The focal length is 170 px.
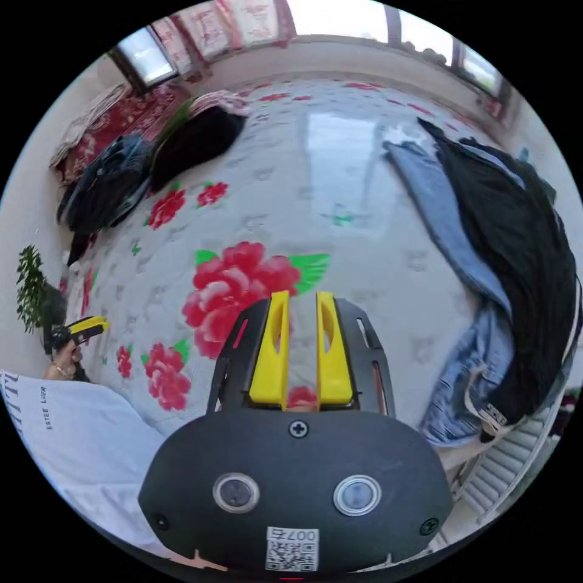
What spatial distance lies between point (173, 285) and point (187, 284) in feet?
0.14

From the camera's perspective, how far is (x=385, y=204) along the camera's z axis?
26.9 cm

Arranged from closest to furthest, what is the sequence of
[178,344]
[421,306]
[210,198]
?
[421,306] < [178,344] < [210,198]

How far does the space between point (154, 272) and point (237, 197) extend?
259mm

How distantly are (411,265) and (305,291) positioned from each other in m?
0.18

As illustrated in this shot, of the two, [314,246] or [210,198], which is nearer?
[314,246]

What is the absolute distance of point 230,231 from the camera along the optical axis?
0.30 metres

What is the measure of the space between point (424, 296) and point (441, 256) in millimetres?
92

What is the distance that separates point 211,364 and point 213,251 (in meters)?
0.20

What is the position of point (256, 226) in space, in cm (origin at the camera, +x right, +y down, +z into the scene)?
(-6.4, -13.0, 29.6)

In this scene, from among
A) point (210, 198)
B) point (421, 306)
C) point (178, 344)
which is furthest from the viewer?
point (210, 198)

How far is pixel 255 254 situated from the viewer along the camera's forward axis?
11.12 inches

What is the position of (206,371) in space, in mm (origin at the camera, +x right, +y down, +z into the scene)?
(-144, 128, 253)

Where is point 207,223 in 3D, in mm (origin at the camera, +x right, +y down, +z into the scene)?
(-180, -157, 321)

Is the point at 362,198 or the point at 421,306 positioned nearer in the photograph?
the point at 421,306

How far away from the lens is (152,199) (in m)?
0.41

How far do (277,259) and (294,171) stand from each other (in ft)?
0.73

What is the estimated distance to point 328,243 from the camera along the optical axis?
0.27 meters

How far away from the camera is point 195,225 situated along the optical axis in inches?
12.92

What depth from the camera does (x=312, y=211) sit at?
0.937 ft

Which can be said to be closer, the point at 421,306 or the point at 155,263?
the point at 421,306

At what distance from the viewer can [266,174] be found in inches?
12.94

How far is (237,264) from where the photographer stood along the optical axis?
0.28m
